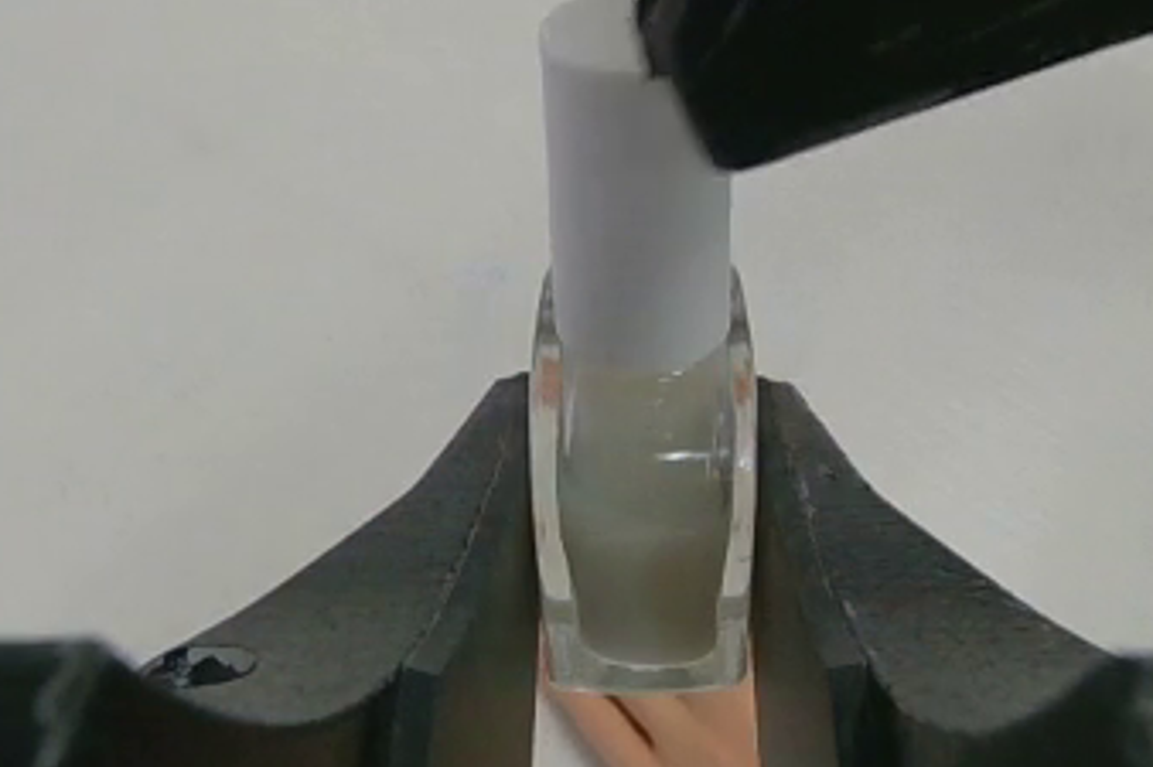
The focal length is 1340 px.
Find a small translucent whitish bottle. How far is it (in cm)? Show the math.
Location: (639, 369)
Opposite edges: (537, 340), (748, 340)
Apparent span = 748 - 537 = 211 px
Physical span ~ 1.9 cm
Distance from the camera = focal length * physical span / apparent span = 1340 * 1.9 / 211 = 12.1 cm
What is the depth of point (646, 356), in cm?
11.7
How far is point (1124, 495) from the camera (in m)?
0.484
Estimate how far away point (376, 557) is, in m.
0.096
